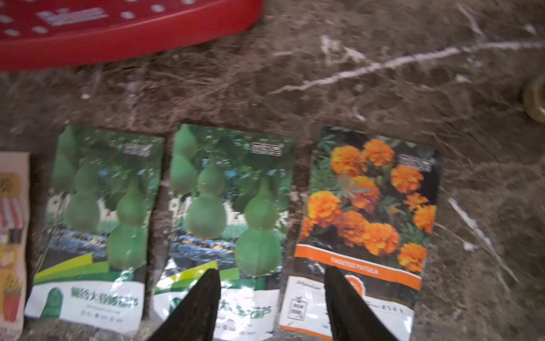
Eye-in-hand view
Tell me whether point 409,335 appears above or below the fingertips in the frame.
below

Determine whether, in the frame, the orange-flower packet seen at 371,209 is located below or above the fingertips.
above

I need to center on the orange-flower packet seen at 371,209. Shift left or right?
right

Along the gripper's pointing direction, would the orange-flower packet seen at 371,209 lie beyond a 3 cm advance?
yes

